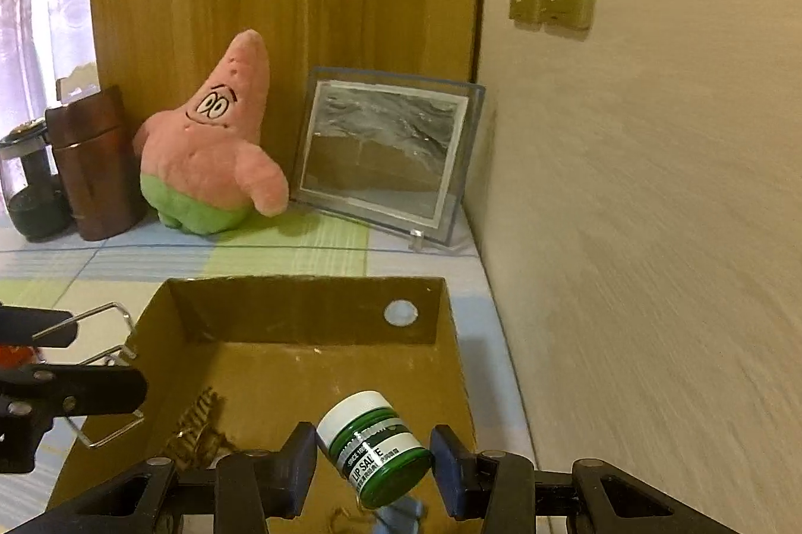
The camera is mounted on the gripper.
To push the brown canister away from the jar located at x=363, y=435, which side of the brown canister does my hand go on, left or right, from the camera's view?
A: right
B: left
=> A
Nudge the jar a little rightward in the picture: are the brown canister and the jar then closer together or further apart?
A: further apart
B: closer together
=> A
If the box located at x=280, y=347 were nudged away from the picture's centre line, which way would it travel, left or right?
A: right
B: left
=> B
If someone wrongly assumed the jar and the brown canister were equally far from the camera, would they underestimate or overestimate how big the brown canister is compared with the jar?
A: underestimate
B: overestimate
=> A
